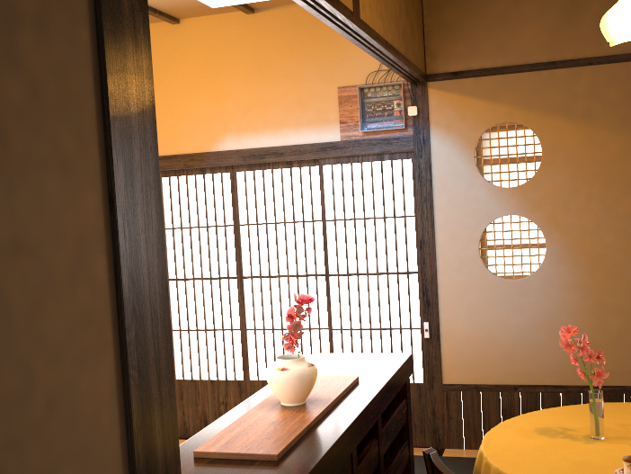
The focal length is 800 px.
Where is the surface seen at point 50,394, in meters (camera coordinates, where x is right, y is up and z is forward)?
(-0.43, -0.26, 1.29)

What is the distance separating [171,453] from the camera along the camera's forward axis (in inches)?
64.5

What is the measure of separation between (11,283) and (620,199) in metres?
4.42

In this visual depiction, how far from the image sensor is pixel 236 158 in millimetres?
5645

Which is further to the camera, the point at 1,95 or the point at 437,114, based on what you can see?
the point at 437,114

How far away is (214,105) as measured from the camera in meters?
5.68

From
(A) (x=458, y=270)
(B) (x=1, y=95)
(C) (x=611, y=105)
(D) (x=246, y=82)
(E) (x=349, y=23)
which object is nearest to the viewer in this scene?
(B) (x=1, y=95)

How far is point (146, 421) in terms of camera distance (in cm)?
155

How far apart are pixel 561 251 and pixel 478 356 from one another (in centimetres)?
87

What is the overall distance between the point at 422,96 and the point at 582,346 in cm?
249

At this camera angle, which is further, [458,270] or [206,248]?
[206,248]

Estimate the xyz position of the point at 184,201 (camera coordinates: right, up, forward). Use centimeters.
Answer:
(-135, 36, 822)

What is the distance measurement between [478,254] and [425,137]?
0.85m

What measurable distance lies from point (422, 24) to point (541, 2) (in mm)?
747

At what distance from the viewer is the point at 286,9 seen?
548 cm

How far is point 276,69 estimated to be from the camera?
553 cm

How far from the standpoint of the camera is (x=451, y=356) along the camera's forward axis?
530cm

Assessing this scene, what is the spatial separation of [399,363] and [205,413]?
2762mm

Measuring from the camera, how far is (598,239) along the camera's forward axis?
499 centimetres

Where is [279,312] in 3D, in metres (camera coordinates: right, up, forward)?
(-0.35, -0.74, 7.75)

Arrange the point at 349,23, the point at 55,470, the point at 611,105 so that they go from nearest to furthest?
the point at 55,470 → the point at 349,23 → the point at 611,105

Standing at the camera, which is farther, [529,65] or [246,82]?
[246,82]

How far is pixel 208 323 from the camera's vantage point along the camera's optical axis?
8.09 m
